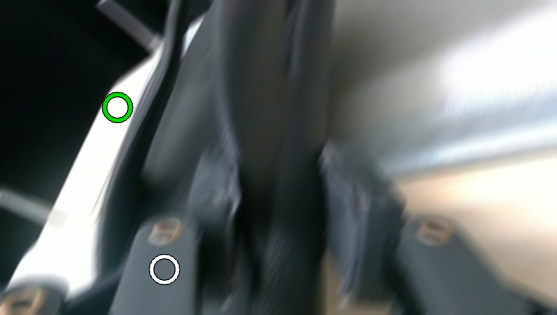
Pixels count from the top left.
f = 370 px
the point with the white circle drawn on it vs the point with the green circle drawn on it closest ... point with the white circle drawn on it
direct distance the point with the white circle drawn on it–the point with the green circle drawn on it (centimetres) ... 52
